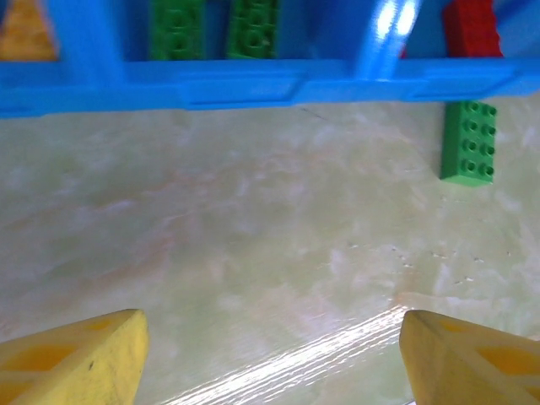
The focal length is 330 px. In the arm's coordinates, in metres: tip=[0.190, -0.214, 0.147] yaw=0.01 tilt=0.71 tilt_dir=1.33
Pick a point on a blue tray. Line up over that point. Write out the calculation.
Blue tray: at (340, 46)
Going straight down, the gripper lands at: (232, 280)
Gap right in the image ≈ 0.059 m
Gap up in the image ≈ 0.147 m
Image right, in the arm's axes = (cos(yaw), sin(yaw)) = (cos(0.01), sin(0.01)) = (1.000, 0.010)
Image up, in the arm's axes = (-sin(yaw), cos(yaw)) = (-0.010, 1.000)
Move = gap right · image right + gap up · image up = 0.059 · (1.000, 0.010) + 0.147 · (-0.010, 1.000) = (0.058, 0.148) m
New position = tip + move = (0.190, -0.214) + (0.058, 0.148) = (0.248, -0.066) m
Length of the move = √(0.058² + 0.148²) = 0.159 m
Already lined up (within 0.02 m)? 0.159 ≥ 0.02, so no
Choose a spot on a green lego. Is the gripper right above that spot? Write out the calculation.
Green lego: at (469, 126)
Going straight down, the gripper lands at: (232, 280)
Gap right in the image ≈ 0.172 m
Gap up in the image ≈ 0.114 m
Image right, in the arm's axes = (cos(yaw), sin(yaw)) = (cos(0.01), sin(0.01)) = (1.000, 0.010)
Image up, in the arm's axes = (-sin(yaw), cos(yaw)) = (-0.010, 1.000)
Move = gap right · image right + gap up · image up = 0.172 · (1.000, 0.010) + 0.114 · (-0.010, 1.000) = (0.171, 0.116) m
New position = tip + move = (0.190, -0.214) + (0.171, 0.116) = (0.361, -0.098) m
Length of the move = √(0.171² + 0.116²) = 0.207 m
Lined up (within 0.02 m)? 0.207 ≥ 0.02, so no
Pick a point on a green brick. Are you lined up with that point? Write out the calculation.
Green brick: at (177, 21)
Going straight down, the gripper lands at: (232, 280)
Gap right in the image ≈ -0.043 m
Gap up in the image ≈ 0.166 m
Image right, in the arm's axes = (cos(yaw), sin(yaw)) = (cos(0.01), sin(0.01)) = (1.000, 0.010)
Image up, in the arm's axes = (-sin(yaw), cos(yaw)) = (-0.010, 1.000)
Move = gap right · image right + gap up · image up = -0.043 · (1.000, 0.010) + 0.166 · (-0.010, 1.000) = (-0.045, 0.166) m
New position = tip + move = (0.190, -0.214) + (-0.045, 0.166) = (0.145, -0.048) m
Length of the move = √((-0.045)² + 0.166²) = 0.172 m
Lined up (within 0.02 m)? 0.172 ≥ 0.02, so no
